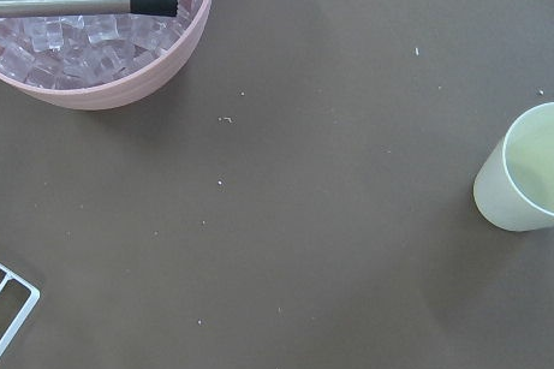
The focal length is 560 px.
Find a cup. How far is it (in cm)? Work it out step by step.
Location: (506, 196)
Edge pixels: (528, 111), (528, 230)
Size in pixels = 230 − 111 = 119 px
Physical size ≈ 8.2 cm
Depth = focal length × physical size ÷ size in pixels = 560 × 8.2 ÷ 119 = 38.6 cm
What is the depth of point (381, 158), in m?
0.440
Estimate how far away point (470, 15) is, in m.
0.464
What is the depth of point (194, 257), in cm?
43.5
